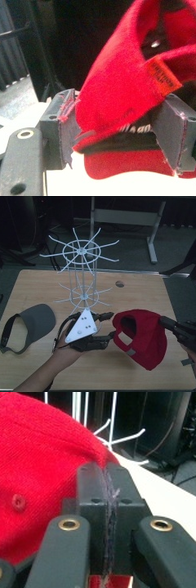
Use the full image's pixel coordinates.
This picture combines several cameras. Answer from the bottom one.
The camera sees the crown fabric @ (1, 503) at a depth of 116mm.
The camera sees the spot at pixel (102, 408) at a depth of 1700mm.
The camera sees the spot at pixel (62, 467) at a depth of 118mm.
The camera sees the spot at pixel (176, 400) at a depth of 1675mm.
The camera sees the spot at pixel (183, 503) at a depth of 634mm.
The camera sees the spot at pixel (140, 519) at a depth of 83mm.
